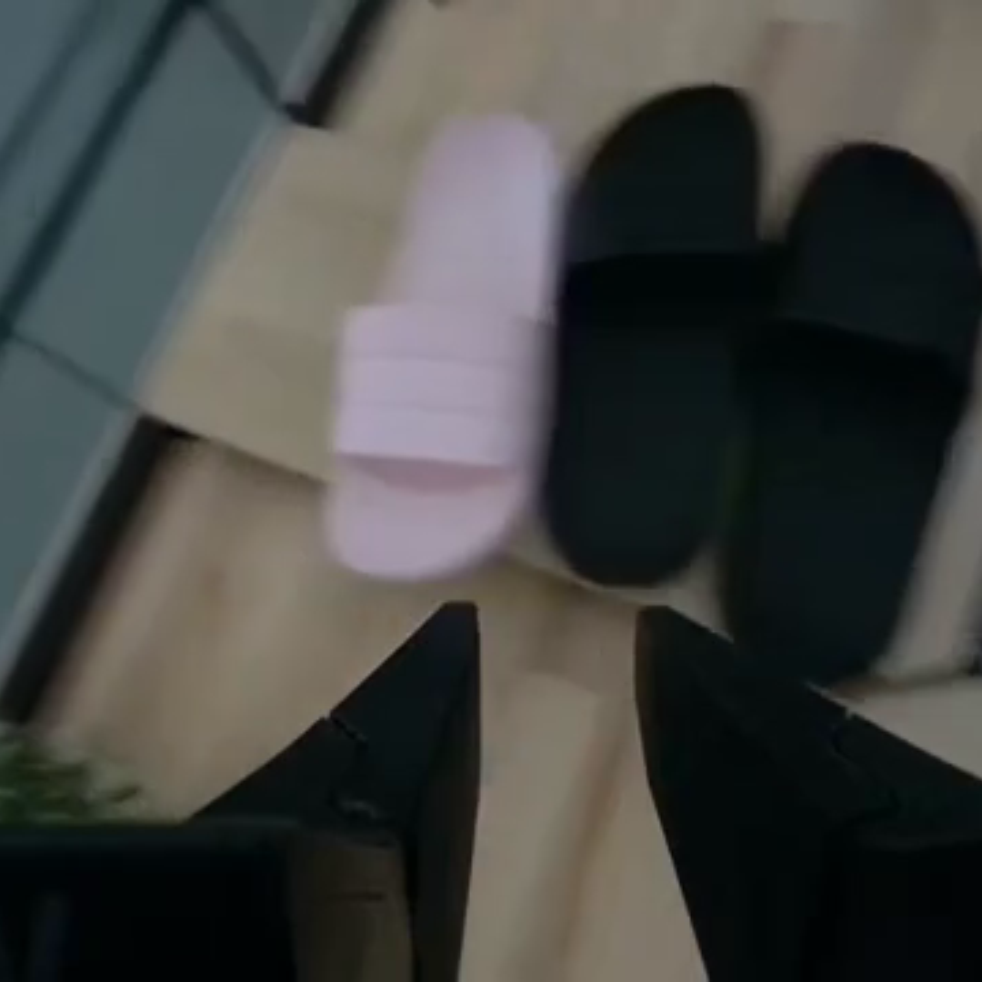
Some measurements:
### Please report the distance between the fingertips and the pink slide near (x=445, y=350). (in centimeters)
30.7 centimeters

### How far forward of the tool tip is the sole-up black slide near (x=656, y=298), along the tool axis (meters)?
0.330 meters

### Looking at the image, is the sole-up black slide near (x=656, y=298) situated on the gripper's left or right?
Right

